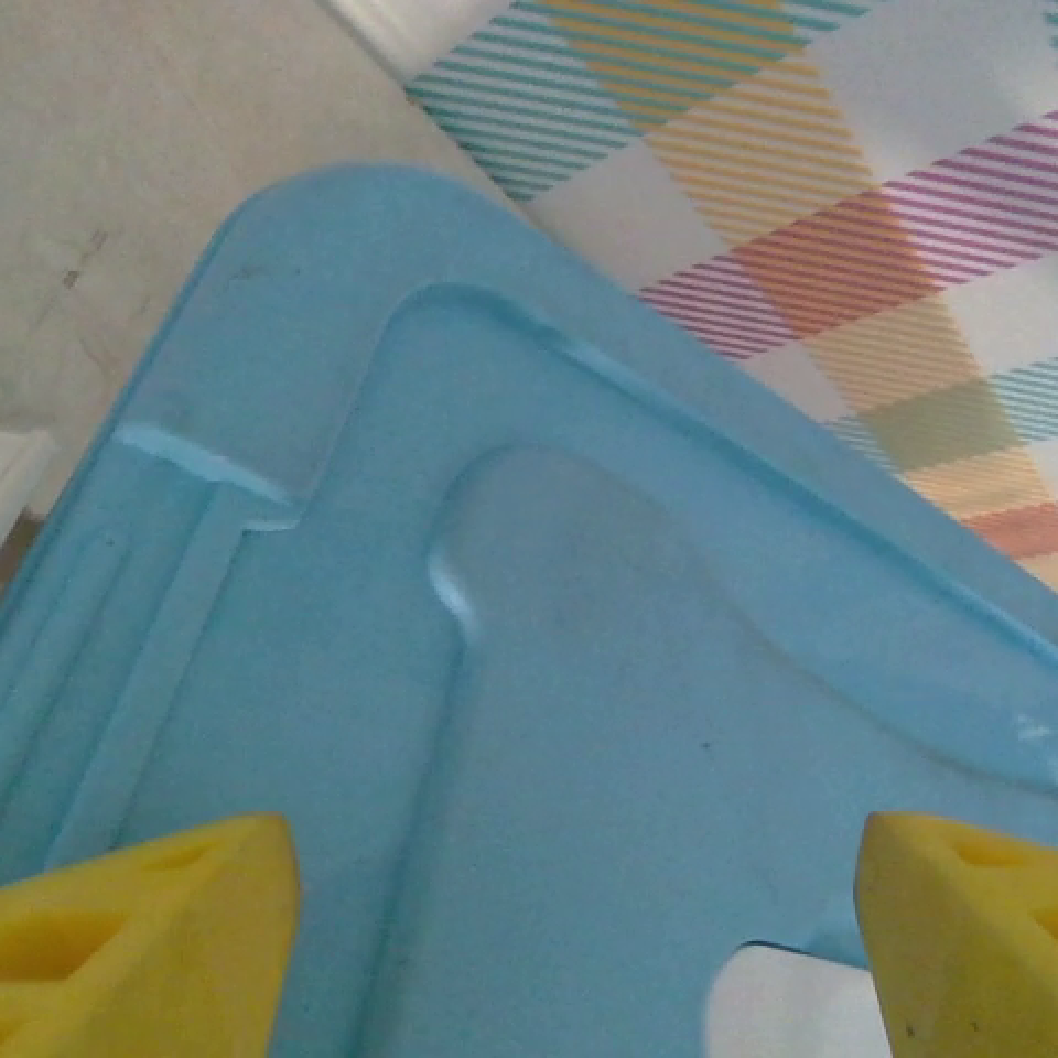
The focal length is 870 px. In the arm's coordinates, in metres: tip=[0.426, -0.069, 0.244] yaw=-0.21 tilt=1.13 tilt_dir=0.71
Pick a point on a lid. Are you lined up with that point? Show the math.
Lid: at (605, 640)
Where the gripper would land if lowered straight down: (337, 857)
Gap right in the image ≈ 0.045 m
Gap up in the image ≈ 0.036 m
Image right, in the arm's axes = (cos(yaw), sin(yaw)) = (cos(-0.21), sin(-0.21)) = (0.978, -0.208)
Image up, in the arm's axes = (-sin(yaw), cos(yaw)) = (0.208, 0.978)
Move = gap right × image right + gap up × image up = 0.045 × (0.978, -0.208) + 0.036 × (0.208, 0.978) = (0.051, 0.026) m
Goal = tip + move = (0.426, -0.069) + (0.051, 0.026) = (0.477, -0.043) m
Distance to move = √(0.051² + 0.026²) = 0.057 m
Lined up (within 0.02 m)? 0.057 ≥ 0.02, so no
